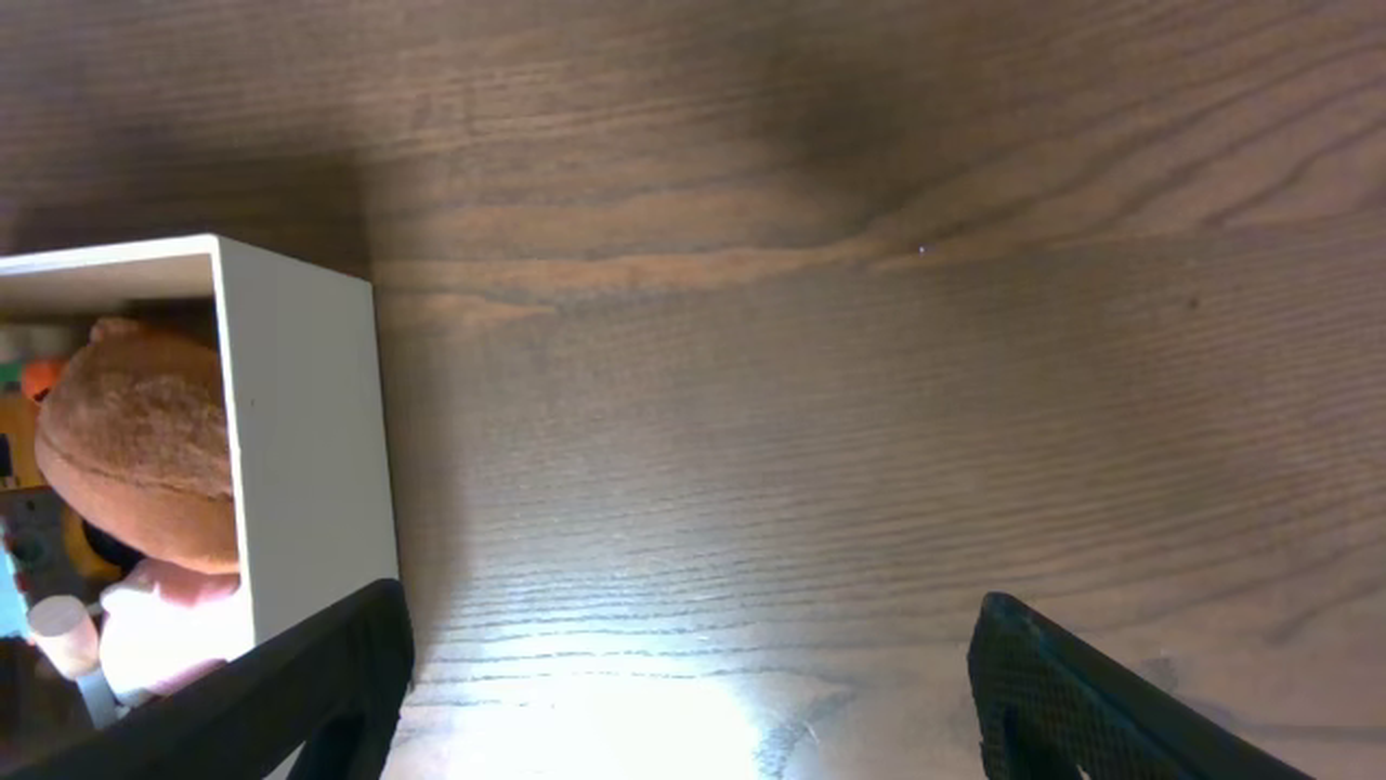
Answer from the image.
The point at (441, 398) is 0.0 cm above the tabletop.
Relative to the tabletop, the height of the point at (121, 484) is 9.0 cm.
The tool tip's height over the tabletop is 20.9 cm.
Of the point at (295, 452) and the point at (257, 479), the point at (295, 452) is lower.
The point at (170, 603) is 5.2 cm above the tabletop.
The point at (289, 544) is 8.0 cm above the tabletop.
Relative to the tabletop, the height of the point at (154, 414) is 8.3 cm.
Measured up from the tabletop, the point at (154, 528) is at 8.3 cm.
